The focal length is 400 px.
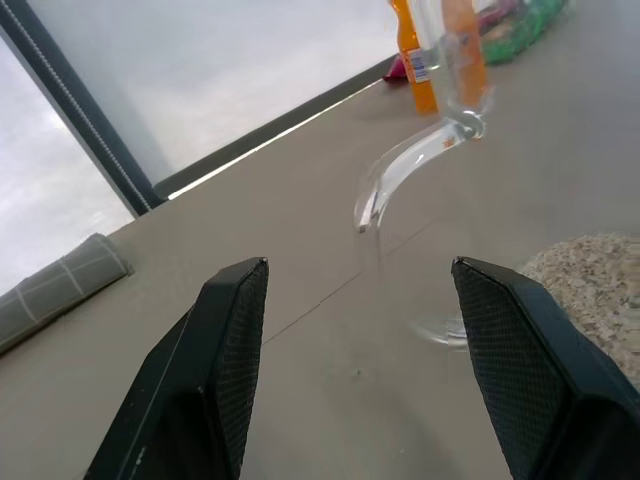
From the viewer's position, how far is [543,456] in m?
0.063

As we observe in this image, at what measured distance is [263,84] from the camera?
27.41 inches

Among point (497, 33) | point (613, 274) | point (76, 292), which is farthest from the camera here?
point (497, 33)

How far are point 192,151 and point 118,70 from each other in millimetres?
163

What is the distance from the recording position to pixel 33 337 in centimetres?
33.0

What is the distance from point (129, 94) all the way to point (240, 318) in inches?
26.46

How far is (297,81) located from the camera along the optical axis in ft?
2.348

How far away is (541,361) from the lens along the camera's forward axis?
0.063 metres

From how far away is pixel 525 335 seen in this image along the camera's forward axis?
67 millimetres

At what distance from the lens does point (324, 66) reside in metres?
0.727

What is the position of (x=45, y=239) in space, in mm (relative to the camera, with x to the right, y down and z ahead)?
(-445, -2, 633)

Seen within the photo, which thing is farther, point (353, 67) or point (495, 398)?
point (353, 67)

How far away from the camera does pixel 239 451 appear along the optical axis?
7.0 cm

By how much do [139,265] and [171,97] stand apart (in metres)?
0.388

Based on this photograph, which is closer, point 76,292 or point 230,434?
point 230,434

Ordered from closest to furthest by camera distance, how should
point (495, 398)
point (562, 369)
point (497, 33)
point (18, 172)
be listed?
point (562, 369)
point (495, 398)
point (497, 33)
point (18, 172)

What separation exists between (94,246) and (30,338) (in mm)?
103

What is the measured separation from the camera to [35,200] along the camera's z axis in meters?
0.619

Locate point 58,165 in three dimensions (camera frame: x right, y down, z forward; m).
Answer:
(-0.418, -0.121, 0.625)

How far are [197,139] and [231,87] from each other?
0.107 m

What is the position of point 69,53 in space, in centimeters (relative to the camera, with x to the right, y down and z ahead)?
(-37.5, -28.0, 58.4)

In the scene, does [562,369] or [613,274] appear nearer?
[562,369]

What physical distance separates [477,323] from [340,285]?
12.5 centimetres
